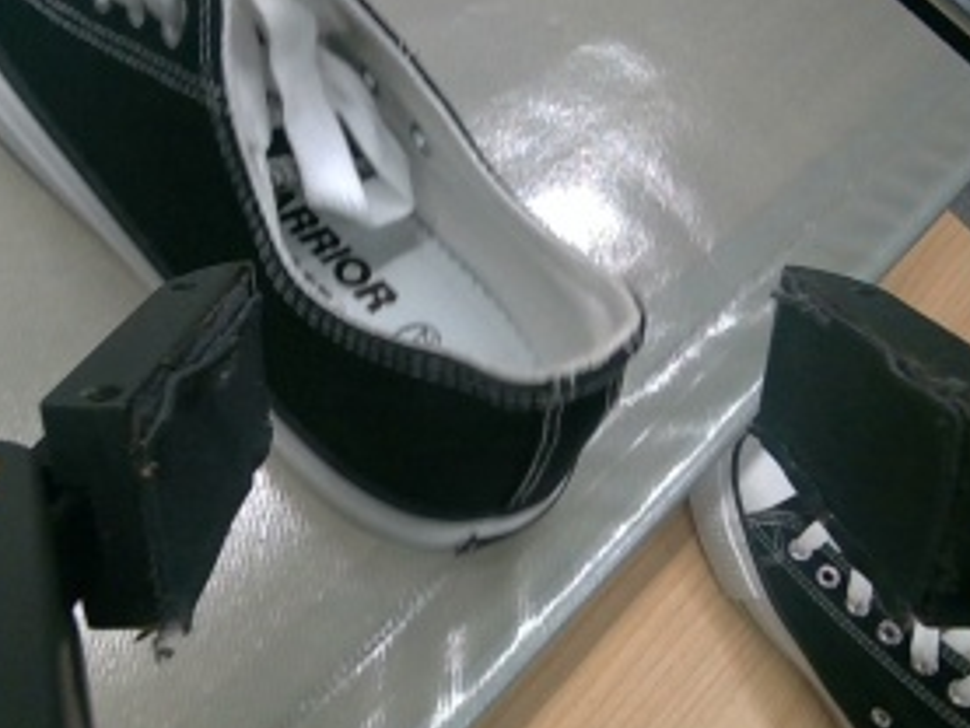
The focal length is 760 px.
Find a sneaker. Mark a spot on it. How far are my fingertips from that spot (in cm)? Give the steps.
Where the fingertips would meet: at (503, 293), depth ≈ 10.8 cm
Sneaker: at (166, 54), depth ≈ 15.0 cm
Ahead = object depth - fingertip depth = 15.0 - 10.8 = 4.2 cm
Right of the fingertips ≈ -6.5 cm
Down from the fingertips ≈ -4.9 cm
Total distance = √(ahead² + right² + down²) = √(4.2² + (-6.5)² + (-4.9)²) = 9.2 cm
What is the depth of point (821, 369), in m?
0.094
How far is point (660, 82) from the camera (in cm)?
26.6
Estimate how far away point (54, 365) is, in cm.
18.3
